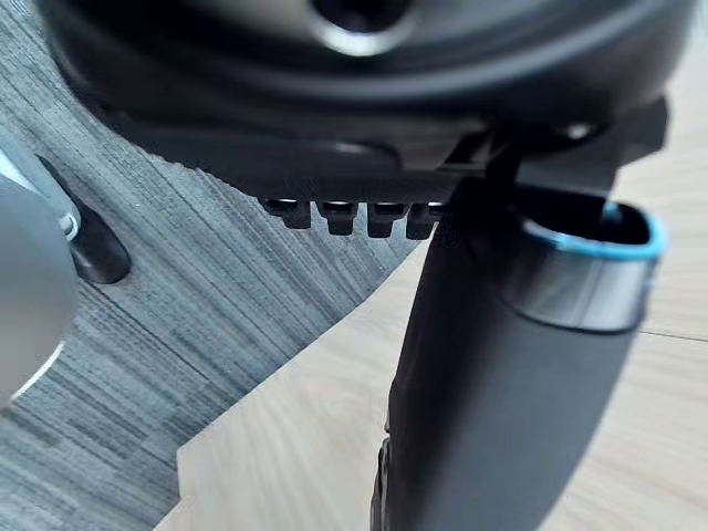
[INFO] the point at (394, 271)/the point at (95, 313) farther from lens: The point at (394, 271)
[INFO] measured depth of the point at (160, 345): 53.5 centimeters
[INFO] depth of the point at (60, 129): 44.9 centimeters
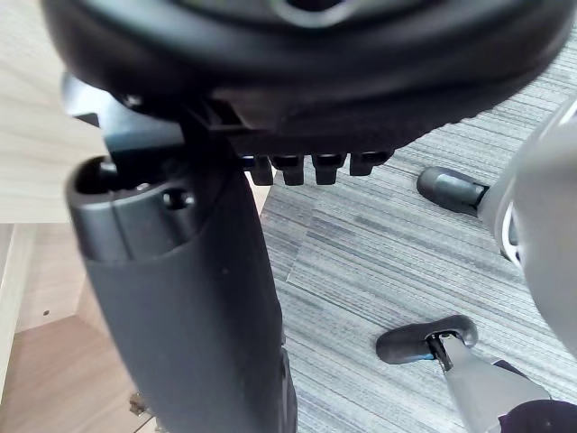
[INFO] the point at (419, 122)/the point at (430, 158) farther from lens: The point at (430, 158)
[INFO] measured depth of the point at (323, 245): 61.3 centimeters
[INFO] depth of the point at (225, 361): 6.5 centimeters
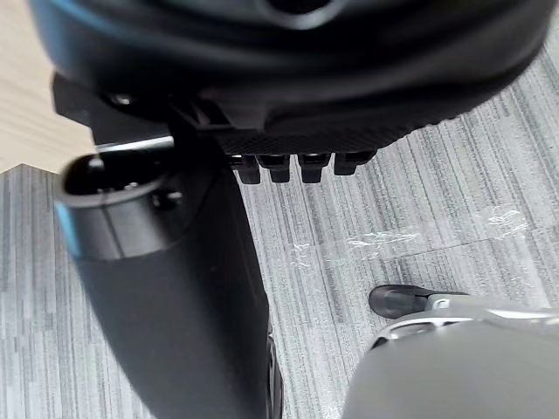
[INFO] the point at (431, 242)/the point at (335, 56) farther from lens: The point at (431, 242)
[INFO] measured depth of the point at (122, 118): 4.9 centimeters
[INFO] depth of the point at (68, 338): 79.2 centimeters
